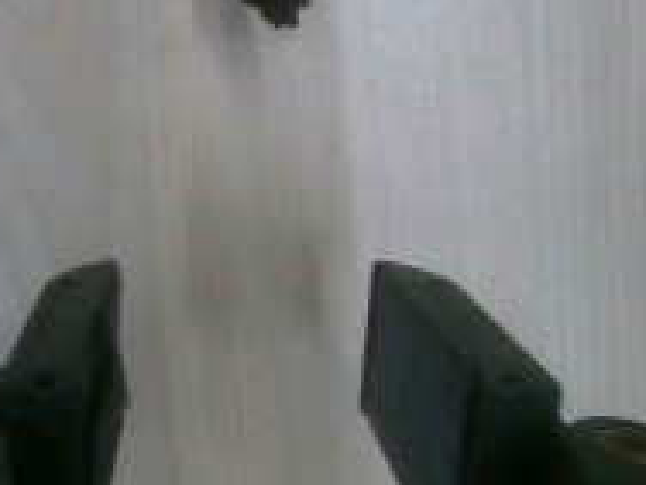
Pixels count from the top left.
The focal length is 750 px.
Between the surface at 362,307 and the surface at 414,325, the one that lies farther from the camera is the surface at 362,307.
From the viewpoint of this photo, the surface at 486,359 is 8 centimeters away.
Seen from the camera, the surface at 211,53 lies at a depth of 12 centimeters.
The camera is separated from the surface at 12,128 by 12 centimeters.
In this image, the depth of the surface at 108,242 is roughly 13 centimeters.
